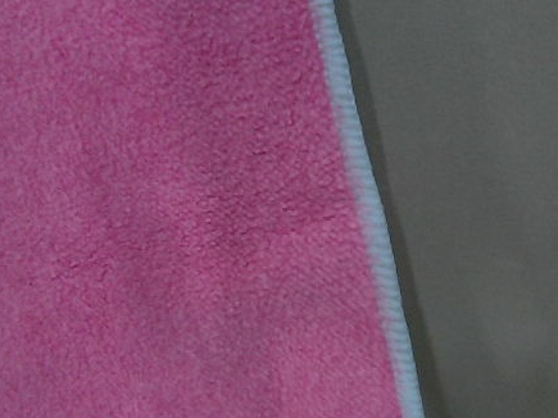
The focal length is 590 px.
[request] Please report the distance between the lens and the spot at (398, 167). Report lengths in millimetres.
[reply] 151 mm, roughly.
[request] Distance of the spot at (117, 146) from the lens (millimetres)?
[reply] Roughly 187 mm.
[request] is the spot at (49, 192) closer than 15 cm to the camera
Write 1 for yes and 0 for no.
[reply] 0
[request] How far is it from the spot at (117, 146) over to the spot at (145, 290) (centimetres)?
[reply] About 4.5 cm.
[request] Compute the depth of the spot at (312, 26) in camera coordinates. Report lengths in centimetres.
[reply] It's 15.6 cm away.
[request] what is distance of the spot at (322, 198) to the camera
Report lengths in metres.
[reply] About 0.159 m.
